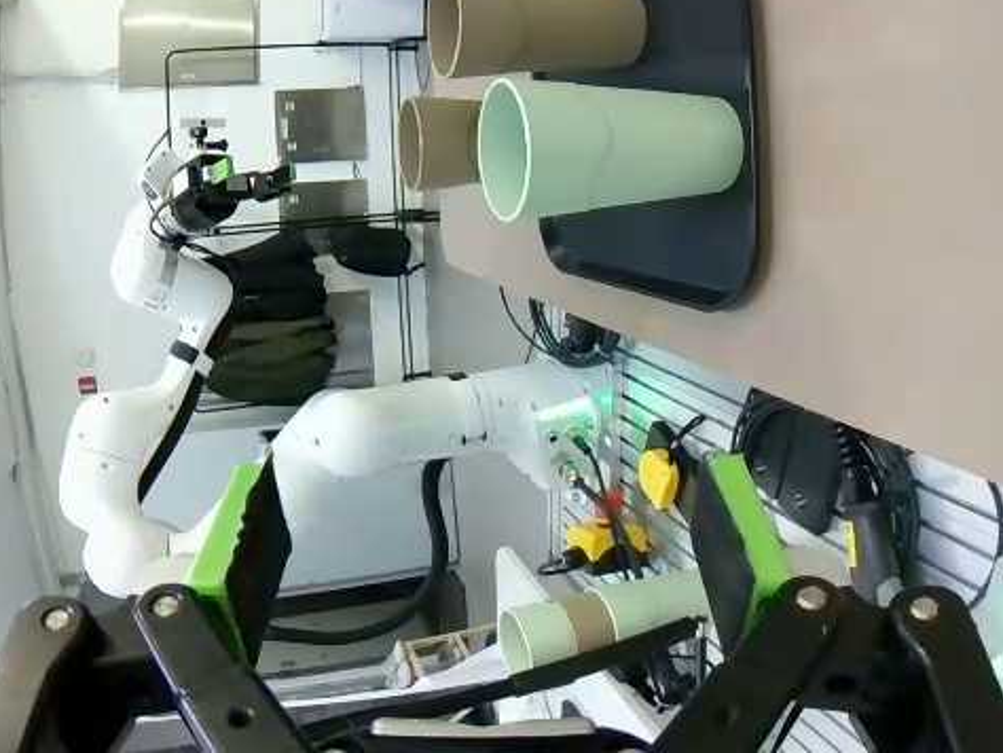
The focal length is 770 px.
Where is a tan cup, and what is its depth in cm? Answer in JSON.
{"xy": [496, 22], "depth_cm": 51.9}
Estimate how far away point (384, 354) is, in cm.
455.5
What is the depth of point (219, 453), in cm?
407.7
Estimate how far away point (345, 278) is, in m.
4.427
